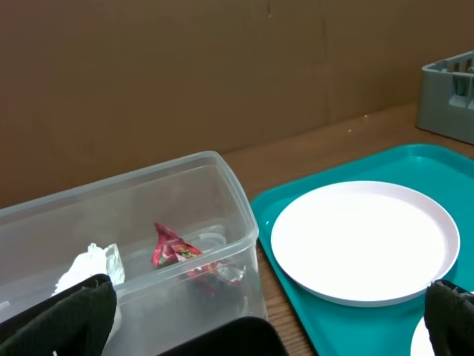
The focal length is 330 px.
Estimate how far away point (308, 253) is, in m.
0.342
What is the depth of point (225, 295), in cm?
23.7
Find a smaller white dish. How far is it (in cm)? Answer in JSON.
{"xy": [365, 236], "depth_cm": 35.0}
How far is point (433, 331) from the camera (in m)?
0.091
